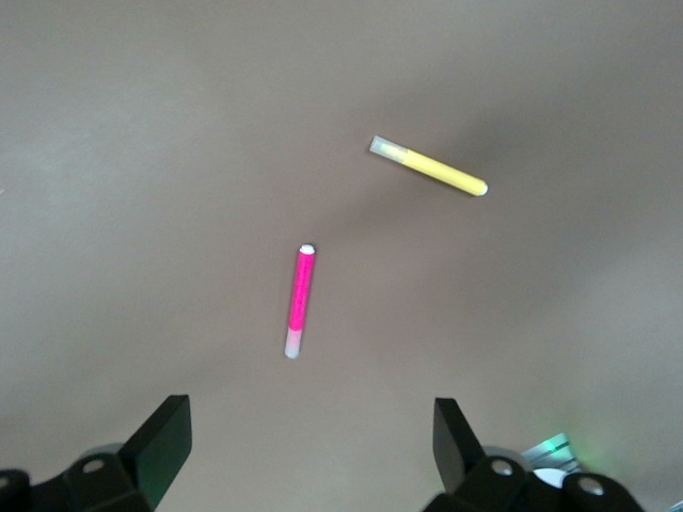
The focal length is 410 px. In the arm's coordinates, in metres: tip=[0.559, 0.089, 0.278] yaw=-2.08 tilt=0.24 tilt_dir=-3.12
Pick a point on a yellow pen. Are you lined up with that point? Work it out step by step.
Yellow pen: pixel (411, 159)
Where the gripper would land: (297, 231)
Offset right in the picture: about 0.114 m
Offset up in the picture: about 0.072 m
Picture right, in the arm's axes = (cos(yaw), sin(yaw)) = (cos(-2.08), sin(-2.08)) = (-0.487, -0.873)
Picture up, in the arm's axes = (-sin(yaw), cos(yaw)) = (0.873, -0.487)
Move = offset right * picture right + offset up * picture up = 0.114 * (-0.487, -0.873) + 0.072 * (0.873, -0.487) = (0.007, -0.135) m
Goal = tip + move = (0.559, 0.089) + (0.007, -0.135) = (0.566, -0.046) m
Distance to move = sqrt(0.007^2 + (-0.135)^2) = 0.135 m
Lined up (within 0.02 m)? 0.135 >= 0.02, so no
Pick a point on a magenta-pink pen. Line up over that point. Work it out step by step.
Magenta-pink pen: pixel (306, 253)
Where the gripper would land: (297, 231)
Offset right in the picture: about 0.008 m
Offset up in the picture: about -0.023 m
Picture right, in the arm's axes = (cos(yaw), sin(yaw)) = (cos(-2.08), sin(-2.08)) = (-0.487, -0.873)
Picture up, in the arm's axes = (-sin(yaw), cos(yaw)) = (0.873, -0.487)
Move = offset right * picture right + offset up * picture up = 0.008 * (-0.487, -0.873) + (-0.023) * (0.873, -0.487) = (-0.024, 0.004) m
Goal = tip + move = (0.559, 0.089) + (-0.024, 0.004) = (0.535, 0.093) m
Distance to move = sqrt((-0.024)^2 + 0.004^2) = 0.024 m
Lined up before moving (within 0.02 m)? 0.024 >= 0.02, so no
